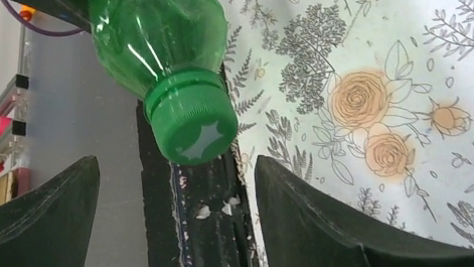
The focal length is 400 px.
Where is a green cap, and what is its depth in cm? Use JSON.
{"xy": [190, 112], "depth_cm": 13.1}
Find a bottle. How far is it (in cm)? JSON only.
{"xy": [158, 23], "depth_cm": 15.3}
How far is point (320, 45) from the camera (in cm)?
29.4
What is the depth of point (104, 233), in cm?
47.7
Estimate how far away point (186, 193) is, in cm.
38.0
